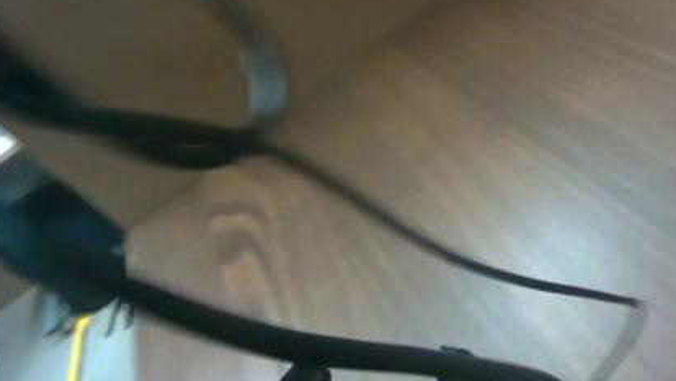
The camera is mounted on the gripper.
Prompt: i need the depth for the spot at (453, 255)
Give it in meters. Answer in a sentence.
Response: The spot at (453, 255) appears at a camera distance of 0.520 m.

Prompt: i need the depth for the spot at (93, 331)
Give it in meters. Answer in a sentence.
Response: The spot at (93, 331) appears at a camera distance of 2.069 m.

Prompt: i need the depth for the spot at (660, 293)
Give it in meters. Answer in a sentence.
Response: The spot at (660, 293) appears at a camera distance of 0.397 m.

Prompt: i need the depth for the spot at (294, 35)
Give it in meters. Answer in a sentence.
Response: The spot at (294, 35) appears at a camera distance of 0.772 m.

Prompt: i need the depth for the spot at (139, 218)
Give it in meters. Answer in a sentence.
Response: The spot at (139, 218) appears at a camera distance of 0.859 m.

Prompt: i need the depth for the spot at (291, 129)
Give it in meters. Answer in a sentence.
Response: The spot at (291, 129) appears at a camera distance of 0.798 m.

